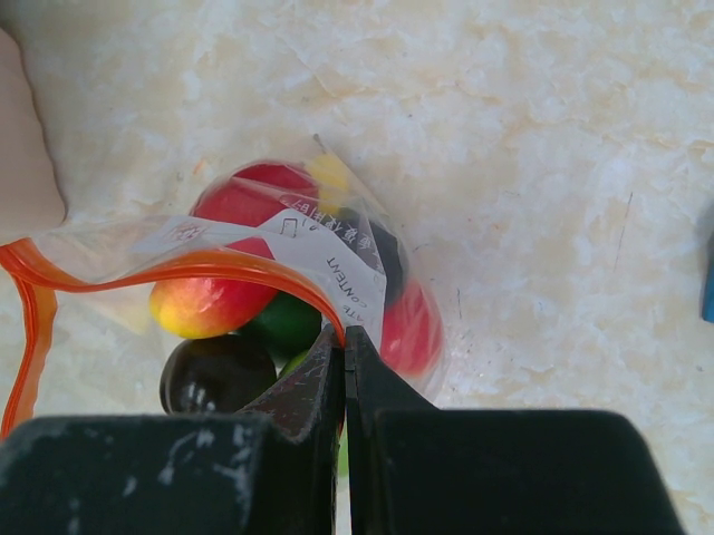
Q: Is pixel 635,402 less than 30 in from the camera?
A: Yes
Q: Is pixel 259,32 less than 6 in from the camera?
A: No
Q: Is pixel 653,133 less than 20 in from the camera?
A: Yes
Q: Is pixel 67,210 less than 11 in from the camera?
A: No
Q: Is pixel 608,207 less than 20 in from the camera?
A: Yes
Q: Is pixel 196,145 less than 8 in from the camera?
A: No
